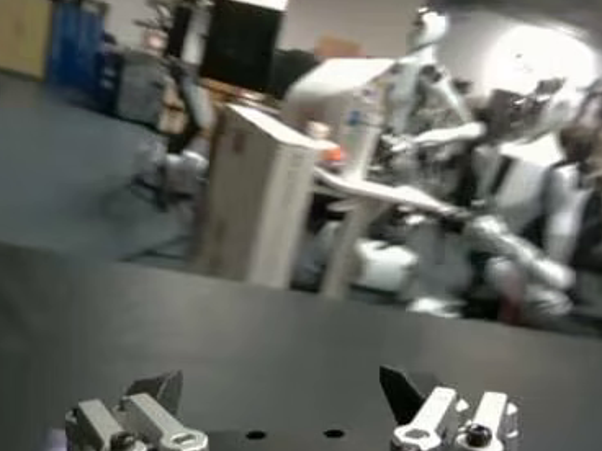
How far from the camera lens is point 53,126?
474.9 centimetres

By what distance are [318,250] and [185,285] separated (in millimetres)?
2784

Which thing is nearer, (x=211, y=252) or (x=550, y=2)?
(x=211, y=252)

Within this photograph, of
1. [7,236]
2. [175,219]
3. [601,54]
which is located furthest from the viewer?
[601,54]

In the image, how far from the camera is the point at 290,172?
135.7cm

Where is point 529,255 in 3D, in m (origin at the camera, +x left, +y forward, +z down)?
(-0.759, 1.849, 0.103)

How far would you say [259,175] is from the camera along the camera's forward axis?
57.17 inches

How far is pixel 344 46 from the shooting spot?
6.502 meters

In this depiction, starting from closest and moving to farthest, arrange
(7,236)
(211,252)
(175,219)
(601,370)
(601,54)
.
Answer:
(601,370)
(211,252)
(7,236)
(175,219)
(601,54)

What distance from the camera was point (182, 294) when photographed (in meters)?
0.577

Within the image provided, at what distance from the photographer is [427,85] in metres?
2.889

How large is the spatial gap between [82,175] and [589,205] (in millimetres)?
3061

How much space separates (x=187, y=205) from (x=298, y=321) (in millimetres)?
3240

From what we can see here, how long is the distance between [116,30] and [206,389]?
6735mm

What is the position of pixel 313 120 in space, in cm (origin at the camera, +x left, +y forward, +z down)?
(-5.4, 271.8, -52.1)

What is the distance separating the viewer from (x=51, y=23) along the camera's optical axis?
6249 millimetres

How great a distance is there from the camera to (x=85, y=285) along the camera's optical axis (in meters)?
0.533

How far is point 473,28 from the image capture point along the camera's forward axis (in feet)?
20.729

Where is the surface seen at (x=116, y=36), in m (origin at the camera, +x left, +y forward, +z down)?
(2.204, 6.364, -2.246)

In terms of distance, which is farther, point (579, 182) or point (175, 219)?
point (175, 219)

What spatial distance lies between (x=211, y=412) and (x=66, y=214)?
2797 mm

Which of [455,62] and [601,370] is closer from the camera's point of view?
[601,370]

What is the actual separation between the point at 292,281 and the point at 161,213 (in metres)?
1.095
